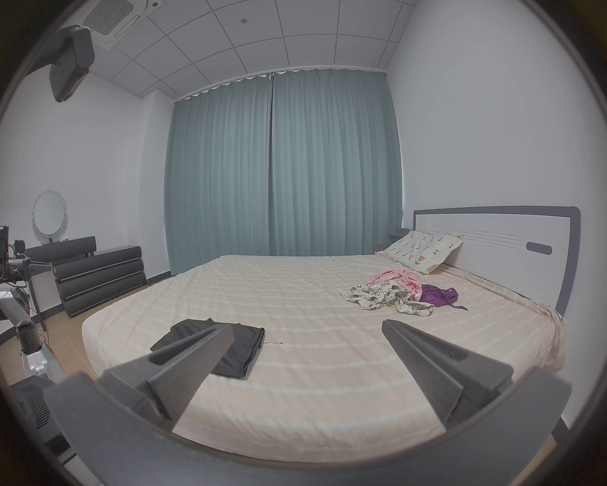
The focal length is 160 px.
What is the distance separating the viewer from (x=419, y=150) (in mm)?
1319

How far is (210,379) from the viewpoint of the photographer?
28.5 centimetres

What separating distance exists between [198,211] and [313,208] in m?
1.57

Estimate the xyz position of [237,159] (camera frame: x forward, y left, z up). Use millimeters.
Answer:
(1864, 838, 1065)

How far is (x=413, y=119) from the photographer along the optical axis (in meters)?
1.27

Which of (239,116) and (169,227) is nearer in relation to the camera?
(239,116)

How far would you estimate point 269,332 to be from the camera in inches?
19.48

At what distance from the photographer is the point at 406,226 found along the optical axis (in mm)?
1742

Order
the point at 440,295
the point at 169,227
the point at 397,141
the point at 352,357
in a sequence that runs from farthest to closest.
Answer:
1. the point at 169,227
2. the point at 397,141
3. the point at 440,295
4. the point at 352,357

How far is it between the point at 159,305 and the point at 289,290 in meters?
0.64

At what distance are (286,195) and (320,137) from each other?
2.715 feet

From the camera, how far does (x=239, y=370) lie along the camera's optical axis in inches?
12.53

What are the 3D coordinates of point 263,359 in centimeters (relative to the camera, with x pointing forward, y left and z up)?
(37.3, 10.6, -30.8)

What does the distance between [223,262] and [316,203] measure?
1188mm

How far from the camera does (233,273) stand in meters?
1.10

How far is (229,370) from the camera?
316 millimetres

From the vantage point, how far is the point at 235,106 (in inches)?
68.67

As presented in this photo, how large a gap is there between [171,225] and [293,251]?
1882 millimetres

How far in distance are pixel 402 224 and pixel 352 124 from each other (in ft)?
4.48

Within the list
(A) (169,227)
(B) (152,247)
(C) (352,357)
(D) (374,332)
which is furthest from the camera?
(A) (169,227)

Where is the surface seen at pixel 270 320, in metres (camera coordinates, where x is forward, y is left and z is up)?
(0.558, 0.120, -0.282)

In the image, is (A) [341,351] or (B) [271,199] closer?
(A) [341,351]

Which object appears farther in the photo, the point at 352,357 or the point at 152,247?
the point at 152,247
